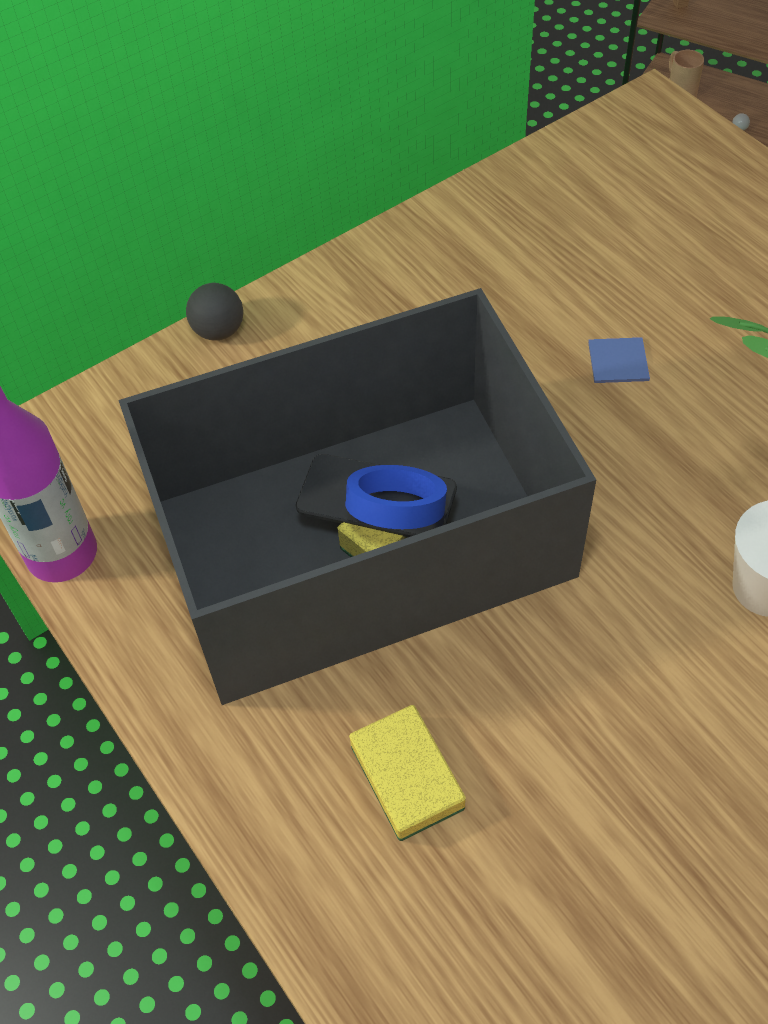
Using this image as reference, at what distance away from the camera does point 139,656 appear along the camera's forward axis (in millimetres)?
1198

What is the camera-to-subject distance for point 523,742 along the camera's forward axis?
44.52 inches

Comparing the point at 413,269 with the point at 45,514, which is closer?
the point at 45,514

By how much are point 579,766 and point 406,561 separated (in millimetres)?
252

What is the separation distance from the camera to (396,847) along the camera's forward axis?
1.08 metres

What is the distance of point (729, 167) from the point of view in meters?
1.57

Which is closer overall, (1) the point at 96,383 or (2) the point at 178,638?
(2) the point at 178,638

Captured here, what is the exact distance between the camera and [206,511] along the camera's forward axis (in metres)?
1.29

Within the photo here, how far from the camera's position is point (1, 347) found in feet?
5.48

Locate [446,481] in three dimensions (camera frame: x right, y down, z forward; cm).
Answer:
(6.4, -3.1, 123.7)

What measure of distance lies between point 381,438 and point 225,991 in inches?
38.12

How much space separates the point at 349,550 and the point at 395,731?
21.1cm

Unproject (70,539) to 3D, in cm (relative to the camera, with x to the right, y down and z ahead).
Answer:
(-31.3, 2.7, 120.7)

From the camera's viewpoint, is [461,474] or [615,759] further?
[461,474]

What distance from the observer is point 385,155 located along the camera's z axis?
1878 millimetres

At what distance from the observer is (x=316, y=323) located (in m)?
1.44

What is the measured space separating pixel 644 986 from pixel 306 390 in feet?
2.11
